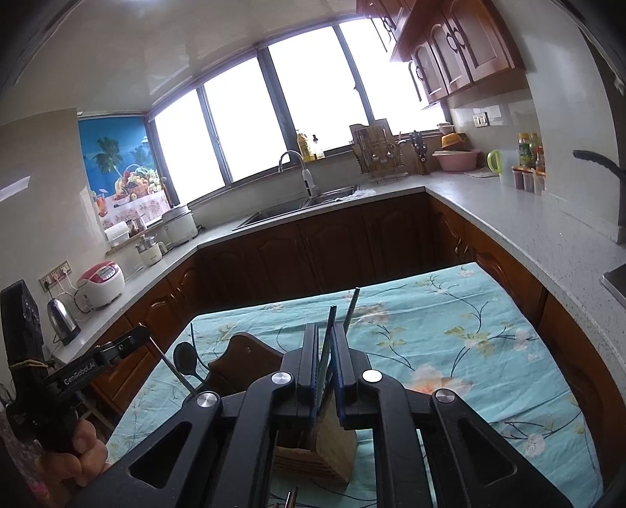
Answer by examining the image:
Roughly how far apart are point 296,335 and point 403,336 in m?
0.191

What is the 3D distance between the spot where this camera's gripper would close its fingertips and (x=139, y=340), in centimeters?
16.9

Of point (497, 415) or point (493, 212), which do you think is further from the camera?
point (493, 212)

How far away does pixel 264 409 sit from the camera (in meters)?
0.059

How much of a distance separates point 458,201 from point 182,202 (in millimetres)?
2176

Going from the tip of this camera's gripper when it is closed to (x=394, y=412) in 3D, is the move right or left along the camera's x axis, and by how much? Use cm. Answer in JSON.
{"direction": "right", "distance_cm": 2.1}

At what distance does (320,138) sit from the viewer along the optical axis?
158.5 cm

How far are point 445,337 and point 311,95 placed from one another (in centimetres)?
180.8

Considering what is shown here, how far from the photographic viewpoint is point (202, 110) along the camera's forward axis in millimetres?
1538

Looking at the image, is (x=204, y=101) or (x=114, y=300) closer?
(x=114, y=300)

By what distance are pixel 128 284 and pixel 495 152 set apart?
6.419 ft

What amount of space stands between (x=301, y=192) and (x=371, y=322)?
1.487 metres

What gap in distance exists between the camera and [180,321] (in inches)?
44.97

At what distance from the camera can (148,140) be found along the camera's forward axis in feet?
5.183

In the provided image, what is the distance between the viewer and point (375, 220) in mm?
1140

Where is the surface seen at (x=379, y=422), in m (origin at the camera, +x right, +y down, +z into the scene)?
(0.018, 0.044, 0.056)

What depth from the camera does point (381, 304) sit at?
42.4 centimetres

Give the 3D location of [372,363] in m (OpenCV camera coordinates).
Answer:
(0.079, 0.137, 0.318)

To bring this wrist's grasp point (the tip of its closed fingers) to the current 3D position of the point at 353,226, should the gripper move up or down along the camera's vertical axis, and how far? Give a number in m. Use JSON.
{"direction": "up", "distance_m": 0.237}

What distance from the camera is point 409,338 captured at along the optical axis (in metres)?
0.337

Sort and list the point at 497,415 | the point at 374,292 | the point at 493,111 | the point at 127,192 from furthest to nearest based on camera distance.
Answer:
the point at 127,192 → the point at 493,111 → the point at 374,292 → the point at 497,415

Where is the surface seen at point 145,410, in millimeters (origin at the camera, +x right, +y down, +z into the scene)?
(-325, 271, 306)

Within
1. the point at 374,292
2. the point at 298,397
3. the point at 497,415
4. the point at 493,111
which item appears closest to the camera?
the point at 298,397

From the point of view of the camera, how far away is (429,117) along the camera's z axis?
1366mm

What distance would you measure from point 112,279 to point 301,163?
4.644 feet

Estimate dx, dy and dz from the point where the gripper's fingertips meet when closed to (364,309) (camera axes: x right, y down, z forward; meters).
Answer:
(0.083, 0.040, 0.296)

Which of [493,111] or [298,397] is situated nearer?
[298,397]
